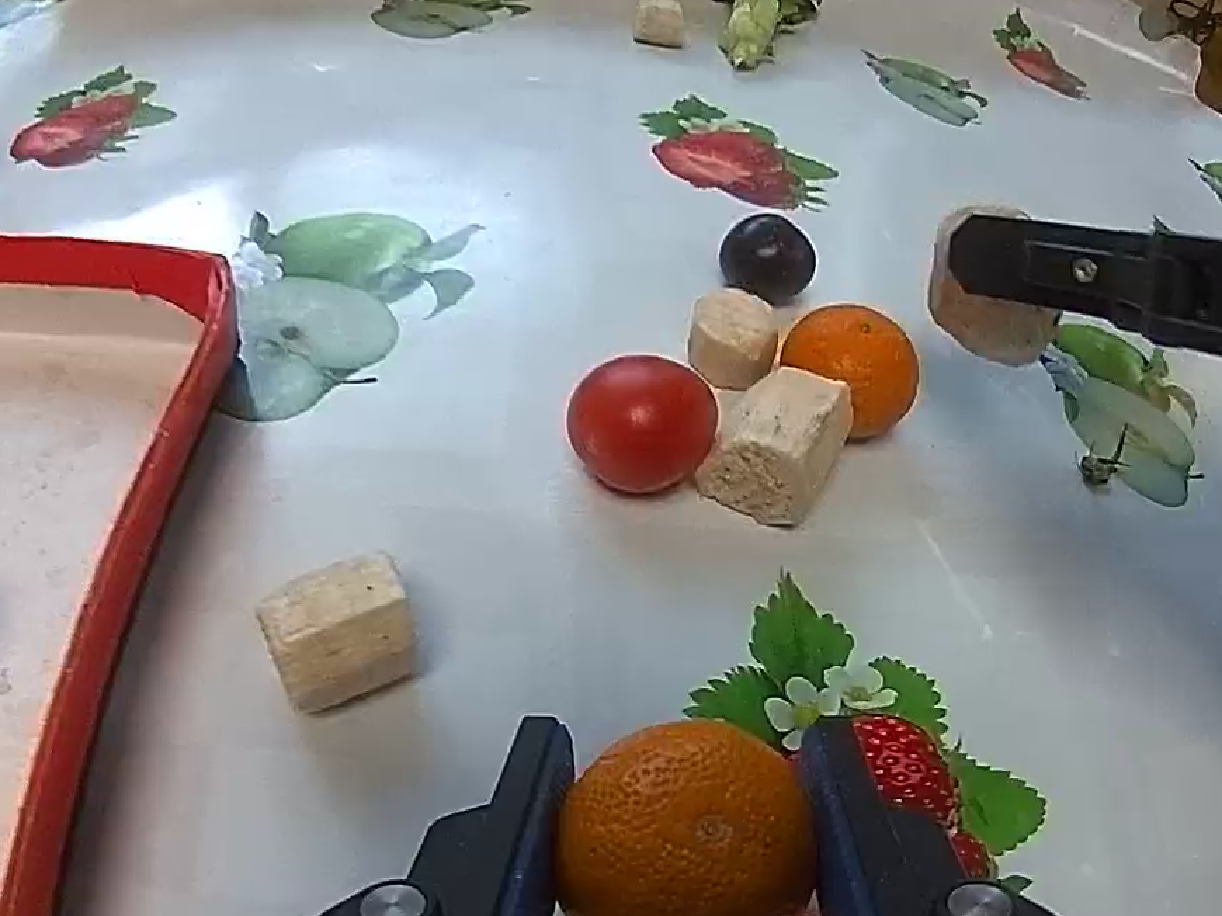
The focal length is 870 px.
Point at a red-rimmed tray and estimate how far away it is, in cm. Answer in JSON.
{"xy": [4, 405], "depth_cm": 17.3}
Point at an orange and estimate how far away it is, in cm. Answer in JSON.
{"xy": [683, 836], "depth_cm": 9.8}
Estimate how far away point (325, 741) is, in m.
0.15
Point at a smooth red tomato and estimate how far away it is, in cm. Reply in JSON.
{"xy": [644, 417], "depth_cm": 18.6}
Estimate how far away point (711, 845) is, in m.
0.10
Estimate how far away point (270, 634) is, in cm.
13.9
